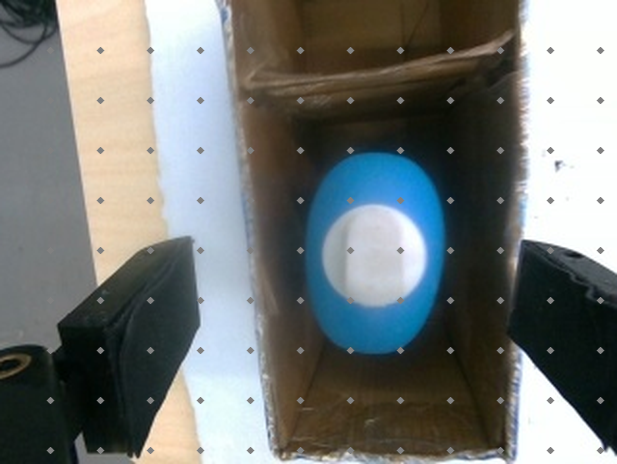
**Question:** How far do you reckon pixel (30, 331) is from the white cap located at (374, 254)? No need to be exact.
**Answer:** 51 inches.

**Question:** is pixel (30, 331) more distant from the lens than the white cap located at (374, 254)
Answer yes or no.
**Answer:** Yes.

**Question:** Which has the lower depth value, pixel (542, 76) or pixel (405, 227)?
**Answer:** Pixel (405, 227).

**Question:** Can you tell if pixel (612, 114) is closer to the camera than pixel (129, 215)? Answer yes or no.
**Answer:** Yes.

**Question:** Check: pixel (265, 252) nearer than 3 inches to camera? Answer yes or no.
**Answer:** No.

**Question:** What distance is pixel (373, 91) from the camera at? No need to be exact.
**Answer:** 8 inches.

